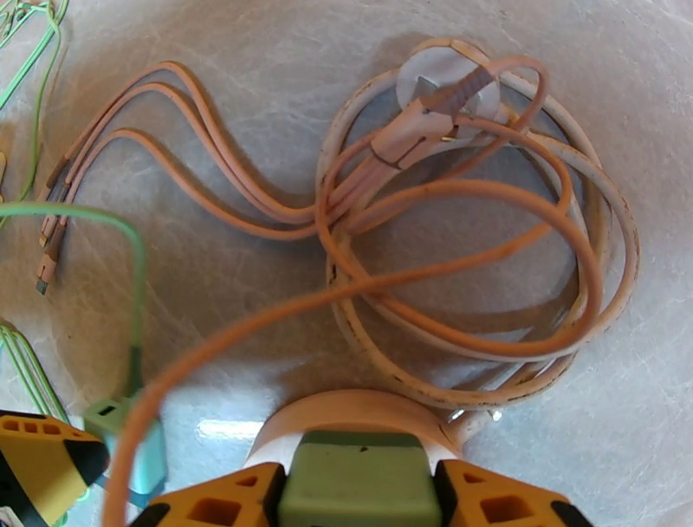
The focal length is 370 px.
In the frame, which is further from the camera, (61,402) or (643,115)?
(61,402)

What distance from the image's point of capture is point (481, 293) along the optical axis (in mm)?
138

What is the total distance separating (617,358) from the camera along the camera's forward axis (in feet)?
0.459

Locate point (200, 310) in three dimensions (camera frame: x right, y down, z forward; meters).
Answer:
(-0.065, 0.011, 0.141)

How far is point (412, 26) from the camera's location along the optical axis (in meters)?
0.125

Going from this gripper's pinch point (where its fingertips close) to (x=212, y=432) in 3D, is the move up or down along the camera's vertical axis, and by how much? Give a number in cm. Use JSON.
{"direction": "down", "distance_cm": 2.0}

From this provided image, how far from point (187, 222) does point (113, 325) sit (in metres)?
0.065

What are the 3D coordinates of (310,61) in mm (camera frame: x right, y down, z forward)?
(-20, -90, 128)

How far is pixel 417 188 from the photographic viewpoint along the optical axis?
0.428 ft

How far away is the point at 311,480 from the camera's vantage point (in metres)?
0.083

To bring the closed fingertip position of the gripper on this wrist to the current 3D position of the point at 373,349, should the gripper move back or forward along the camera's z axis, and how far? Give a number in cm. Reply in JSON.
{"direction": "forward", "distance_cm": 4.6}

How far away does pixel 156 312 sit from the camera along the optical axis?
0.142 meters

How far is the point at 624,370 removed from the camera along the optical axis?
14.1 centimetres

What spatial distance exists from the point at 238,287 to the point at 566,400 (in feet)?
0.502

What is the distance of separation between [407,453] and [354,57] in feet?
0.480

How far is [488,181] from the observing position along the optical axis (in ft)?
0.434

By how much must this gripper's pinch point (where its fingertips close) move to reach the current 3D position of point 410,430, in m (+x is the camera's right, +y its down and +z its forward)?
(0.016, 0.003, 0.031)

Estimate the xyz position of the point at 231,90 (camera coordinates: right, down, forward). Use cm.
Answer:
(-5.3, -8.0, 13.0)

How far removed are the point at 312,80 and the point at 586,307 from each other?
14.4 cm

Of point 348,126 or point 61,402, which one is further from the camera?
point 61,402

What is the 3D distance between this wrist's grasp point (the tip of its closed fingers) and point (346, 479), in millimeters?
7

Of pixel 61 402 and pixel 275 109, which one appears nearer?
pixel 275 109

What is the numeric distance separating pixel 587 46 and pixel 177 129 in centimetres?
20.1

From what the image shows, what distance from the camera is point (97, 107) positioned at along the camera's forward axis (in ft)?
0.430

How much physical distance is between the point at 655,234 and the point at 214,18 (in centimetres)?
23.9
